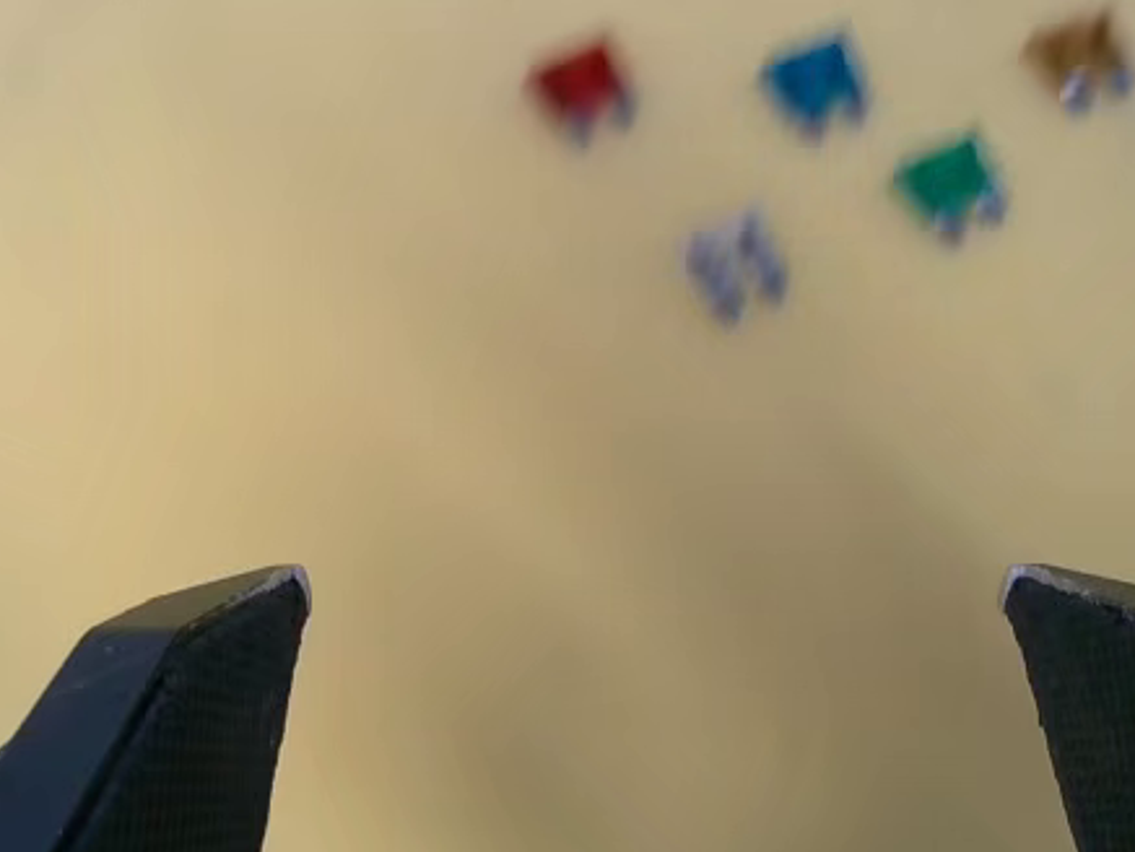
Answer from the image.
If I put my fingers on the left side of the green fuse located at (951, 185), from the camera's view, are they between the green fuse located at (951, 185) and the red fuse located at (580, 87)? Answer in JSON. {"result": "yes"}
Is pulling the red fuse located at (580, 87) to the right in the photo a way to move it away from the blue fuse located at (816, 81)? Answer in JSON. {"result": "no"}
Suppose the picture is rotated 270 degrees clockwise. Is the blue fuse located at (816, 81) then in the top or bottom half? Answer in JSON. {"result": "top"}
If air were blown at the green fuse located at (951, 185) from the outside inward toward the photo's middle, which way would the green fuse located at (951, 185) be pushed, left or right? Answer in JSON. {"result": "left"}
